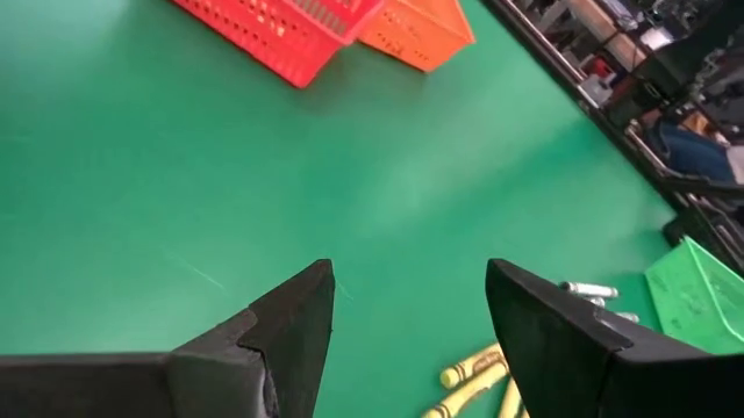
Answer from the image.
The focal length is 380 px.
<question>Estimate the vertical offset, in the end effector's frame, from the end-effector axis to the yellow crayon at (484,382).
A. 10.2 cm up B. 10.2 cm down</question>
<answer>B</answer>
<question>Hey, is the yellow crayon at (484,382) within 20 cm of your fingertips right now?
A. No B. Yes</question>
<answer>B</answer>
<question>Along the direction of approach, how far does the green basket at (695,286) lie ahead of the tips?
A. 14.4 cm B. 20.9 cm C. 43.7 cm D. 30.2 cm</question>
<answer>B</answer>
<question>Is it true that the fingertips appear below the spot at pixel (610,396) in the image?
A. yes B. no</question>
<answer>B</answer>
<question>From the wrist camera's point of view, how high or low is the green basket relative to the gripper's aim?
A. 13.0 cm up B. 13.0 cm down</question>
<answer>B</answer>
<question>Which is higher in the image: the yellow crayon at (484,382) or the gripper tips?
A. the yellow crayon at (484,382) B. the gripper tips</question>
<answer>B</answer>
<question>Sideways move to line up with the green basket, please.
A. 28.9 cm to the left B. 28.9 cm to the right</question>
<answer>B</answer>
